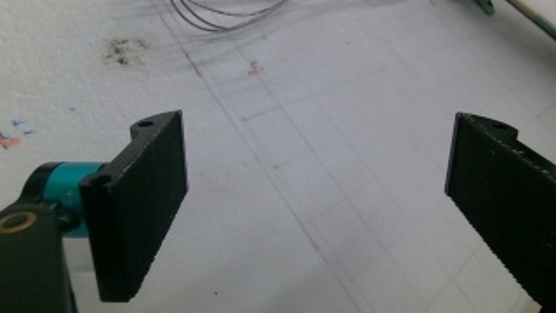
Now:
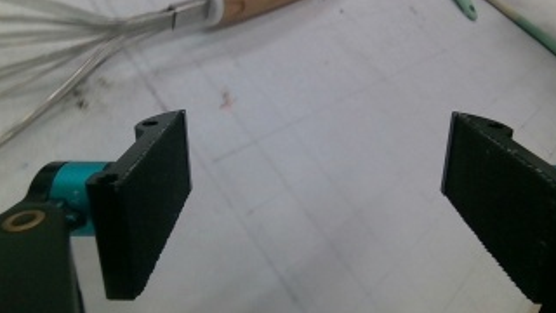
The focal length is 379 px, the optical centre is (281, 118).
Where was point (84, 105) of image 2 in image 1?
[124, 61]
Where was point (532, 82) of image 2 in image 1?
[548, 76]
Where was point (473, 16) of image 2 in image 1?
[490, 11]
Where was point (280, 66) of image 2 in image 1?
[304, 42]
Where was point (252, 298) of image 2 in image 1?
[277, 242]
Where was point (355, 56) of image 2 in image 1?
[375, 39]
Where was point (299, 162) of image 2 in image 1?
[322, 128]
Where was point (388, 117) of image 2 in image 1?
[406, 96]
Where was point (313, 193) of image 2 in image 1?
[334, 157]
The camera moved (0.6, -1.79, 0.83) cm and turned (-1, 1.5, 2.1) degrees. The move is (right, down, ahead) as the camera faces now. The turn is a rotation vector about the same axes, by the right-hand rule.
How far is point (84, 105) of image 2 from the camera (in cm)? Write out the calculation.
Same point in image 1: (124, 61)
Lens distortion: small
With the camera's turn undone = (124, 61) rotated by (1, -1.5, -2.1) degrees = (110, 60)
Disparity in y = 60 - 105 = -45 px
Pixels from centre = 60 - 118 = -58 px
Depth = (focal length * move down - pixels from centre * move ahead) / disparity = (379 * (-1.79) - (-58) * 0.83) / (-45) = (-678.41 - (-48.14)) / (-45) = -630.27 / (-45) = 14.0 cm
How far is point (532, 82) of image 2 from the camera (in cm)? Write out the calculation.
Same point in image 1: (548, 76)
Lens distortion: small
With the camera's turn undone = (548, 76) rotated by (1, -1.5, -2.1) degrees = (532, 61)
Disparity in y = 61 - 82 = -21 px
Pixels from centre = 61 - 118 = -57 px
Depth = (focal length * move down - pixels from centre * move ahead) / disparity = (379 * (-1.79) - (-57) * 0.83) / (-21) = (-678.41 - (-47.31)) / (-21) = -631.1 / (-21) = 30.1 cm
